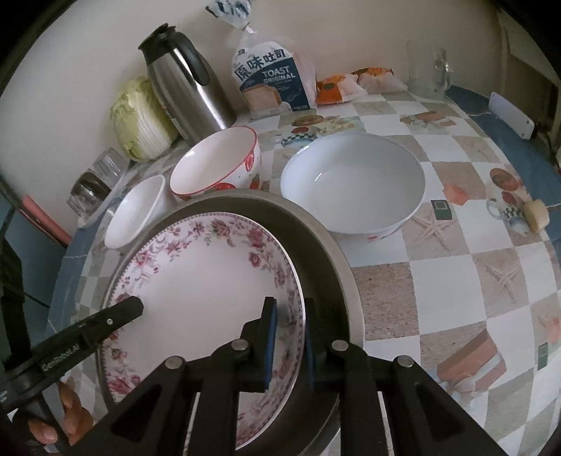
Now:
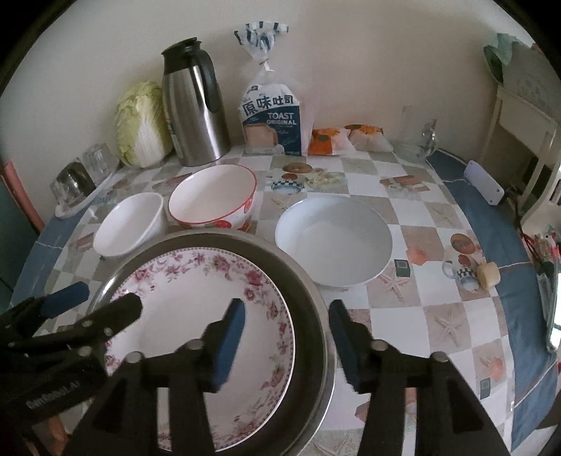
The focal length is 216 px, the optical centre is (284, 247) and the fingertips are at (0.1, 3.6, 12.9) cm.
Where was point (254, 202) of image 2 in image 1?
[258, 158]
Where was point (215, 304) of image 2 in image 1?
[221, 276]
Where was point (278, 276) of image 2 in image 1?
[285, 232]
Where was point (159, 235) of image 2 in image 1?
[163, 215]
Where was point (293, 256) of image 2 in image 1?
[302, 205]
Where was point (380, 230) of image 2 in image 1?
[408, 163]
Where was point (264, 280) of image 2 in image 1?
[265, 238]
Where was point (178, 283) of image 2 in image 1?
[181, 260]
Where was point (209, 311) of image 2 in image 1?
[215, 284]
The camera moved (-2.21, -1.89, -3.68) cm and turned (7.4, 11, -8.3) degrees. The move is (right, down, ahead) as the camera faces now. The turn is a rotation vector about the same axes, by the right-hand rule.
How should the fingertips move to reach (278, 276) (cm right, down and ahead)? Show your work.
In image 1: (285, 232)
Lens distortion: small
Corrected for the turn = (285, 232) rotated by (-7.4, -11, 8.3) degrees = (243, 257)
Disparity in x = 243 - 278 = -35 px
Pixels from centre = 243 - 284 = -41 px
Depth = (focal length · move right - pixels from centre · move ahead) / disparity = (216 · (-2.21) - (-41) · (-3.68)) / (-35) = (-477.36 - 150.88) / (-35) = -628.24 / (-35) = 17.9 cm
Right of the camera = (x - centre x) · depth / focal length = (278 - 284) · 17.9 / 216 = -0.5 cm
Down from the camera = (y - centre y) · depth / focal length = (276 - 247) · 17.9 / 216 = 2.4 cm
Offset = (right, down, depth) - fingertips = (-0.5, 2.4, 17.9) - (0.1, 3.6, 12.9) = (-0.6, -1.2, 5.0) cm
Between the fingers? no
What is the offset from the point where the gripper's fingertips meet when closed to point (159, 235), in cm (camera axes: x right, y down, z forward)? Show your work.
In image 1: (163, 215)
Lens distortion: large, but it mostly cancels out here
Corrected for the turn = (163, 215) rotated by (-7.4, -11, 8.3) degrees = (109, 218)
Disparity in x = 109 - 159 = -50 px
Pixels from centre = 109 - 284 = -175 px
Depth = (focal length · move right - pixels from centre · move ahead) / disparity = (216 · (-2.21) - (-175) · (-3.68)) / (-50) = (-477.36 - 644) / (-50) = -1121.36 / (-50) = 22.4 cm
Right of the camera ≈ -14.8 cm
Down from the camera ≈ -1.4 cm
Offset = (right, down, depth) - fingertips = (-14.8, -1.4, 22.4) - (0.1, 3.6, 12.9) = (-14.9, -5.0, 9.5) cm
Between the fingers? no
